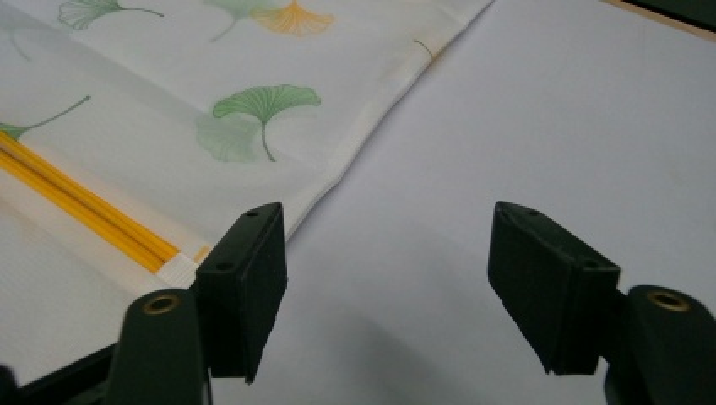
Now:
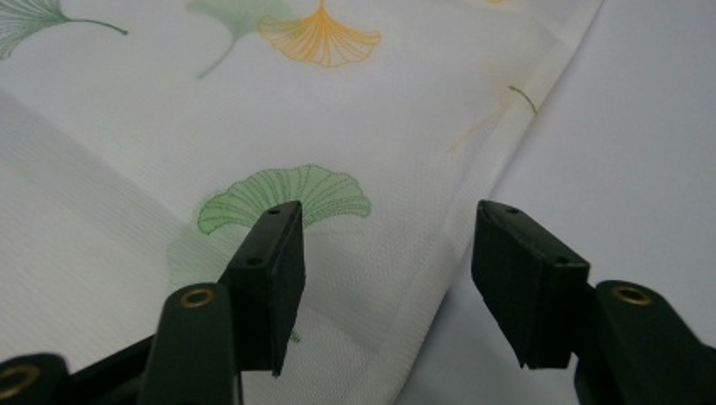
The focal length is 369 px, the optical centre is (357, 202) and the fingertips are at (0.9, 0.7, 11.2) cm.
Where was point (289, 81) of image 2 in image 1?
[274, 42]
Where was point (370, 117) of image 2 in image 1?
[329, 61]
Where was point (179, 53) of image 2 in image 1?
[198, 26]
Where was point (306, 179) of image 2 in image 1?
[285, 93]
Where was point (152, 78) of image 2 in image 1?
[181, 41]
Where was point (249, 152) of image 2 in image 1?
[247, 80]
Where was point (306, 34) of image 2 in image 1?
[283, 17]
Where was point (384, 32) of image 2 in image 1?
[336, 15]
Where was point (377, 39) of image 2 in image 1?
[331, 20]
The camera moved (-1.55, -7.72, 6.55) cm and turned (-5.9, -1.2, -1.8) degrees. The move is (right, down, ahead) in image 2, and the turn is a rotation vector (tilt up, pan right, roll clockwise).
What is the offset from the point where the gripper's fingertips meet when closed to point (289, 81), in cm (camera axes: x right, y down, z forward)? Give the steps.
In image 1: (274, 42)
Lens distortion: small
Corrected for the turn = (274, 42) rotated by (5.9, 1.2, 1.8) degrees = (284, -7)
Shift in y = -7 − 81 = -88 px
Pixels from centre = -7 − 202 = -209 px
Depth = (focal length × move down − pixels from centre × move ahead) / shift = (369 × (-7.72) − (-209) × 6.55) / (-88) = (-2848.68 − (-1368.95)) / (-88) = -1479.73 / (-88) = 16.8 cm
Right of the camera = (x − centre x) × depth / focal length = (289 − 357) × 16.8 / 369 = -3.1 cm
Down from the camera = (y − centre y) × depth / focal length = (81 − 202) × 16.8 / 369 = -5.5 cm
From the fingertips = (right, down, depth) − fingertips = (-3.1, -5.5, 16.8) − (0.9, 0.7, 11.2) = (-4.0, -6.2, 5.6) cm
If I closed now, would that point be between the fingertips? no
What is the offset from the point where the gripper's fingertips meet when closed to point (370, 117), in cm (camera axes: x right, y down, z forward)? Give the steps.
In image 1: (329, 61)
Lens distortion: small
Corrected for the turn = (329, 61) rotated by (5.9, 1.2, 1.8) degrees = (341, 15)
Shift in y = 15 − 117 = -102 px
Pixels from centre = 15 − 202 = -187 px
Depth = (focal length × move down − pixels from centre × move ahead) / shift = (369 × (-7.72) − (-187) × 6.55) / (-102) = (-2848.68 − (-1224.85)) / (-102) = -1623.83 / (-102) = 15.9 cm
Right of the camera = (x − centre x) × depth / focal length = (370 − 357) × 15.9 / 369 = 0.6 cm
Down from the camera = (y − centre y) × depth / focal length = (117 − 202) × 15.9 / 369 = -3.7 cm
From the fingertips = (right, down, depth) − fingertips = (0.6, -3.7, 15.9) − (0.9, 0.7, 11.2) = (-0.3, -4.4, 4.7) cm
If I closed now, would that point be between the fingertips? no
